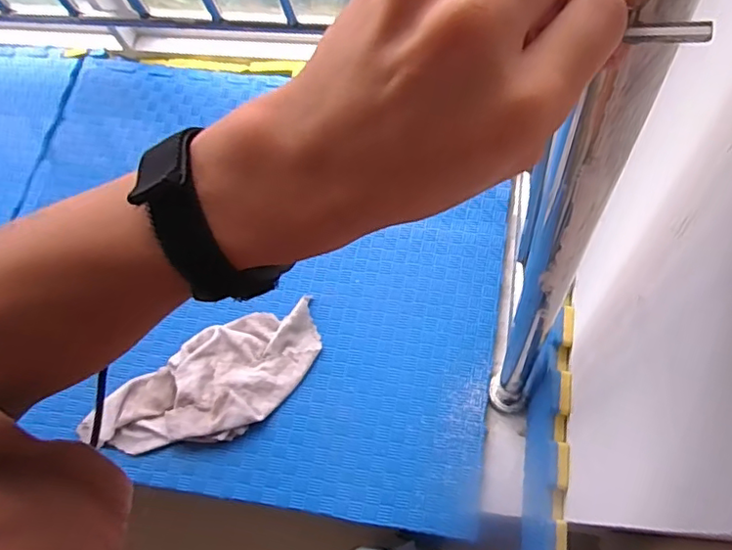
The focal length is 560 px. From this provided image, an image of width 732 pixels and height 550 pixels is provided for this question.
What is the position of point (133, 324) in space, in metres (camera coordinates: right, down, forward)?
(-0.100, 0.022, 0.256)

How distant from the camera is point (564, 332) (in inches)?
24.12

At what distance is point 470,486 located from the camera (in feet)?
2.472

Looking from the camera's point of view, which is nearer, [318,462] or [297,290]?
[318,462]

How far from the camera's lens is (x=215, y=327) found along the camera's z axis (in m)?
0.886

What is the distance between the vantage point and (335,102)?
0.180 meters

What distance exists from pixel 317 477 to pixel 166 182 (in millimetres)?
660

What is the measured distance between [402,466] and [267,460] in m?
0.194

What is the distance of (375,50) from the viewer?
16.7cm

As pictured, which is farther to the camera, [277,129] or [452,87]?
[277,129]

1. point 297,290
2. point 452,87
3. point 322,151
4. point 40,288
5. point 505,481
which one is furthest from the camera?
point 297,290

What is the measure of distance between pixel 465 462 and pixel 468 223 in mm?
403

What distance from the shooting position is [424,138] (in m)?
0.168

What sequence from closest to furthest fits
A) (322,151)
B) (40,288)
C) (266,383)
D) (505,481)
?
(322,151) → (40,288) → (505,481) → (266,383)

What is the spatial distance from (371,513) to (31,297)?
631 millimetres

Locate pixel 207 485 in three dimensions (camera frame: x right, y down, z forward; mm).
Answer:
(-222, 299, 805)

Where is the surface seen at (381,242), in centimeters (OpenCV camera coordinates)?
(2.9, -5.4, 96.1)

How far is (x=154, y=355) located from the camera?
2.890 ft

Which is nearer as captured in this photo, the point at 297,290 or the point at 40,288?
the point at 40,288

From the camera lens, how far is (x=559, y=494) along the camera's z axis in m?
0.546

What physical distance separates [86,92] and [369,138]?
1.081 meters

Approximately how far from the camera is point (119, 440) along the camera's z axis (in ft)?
2.702

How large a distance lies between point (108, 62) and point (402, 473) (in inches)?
35.21
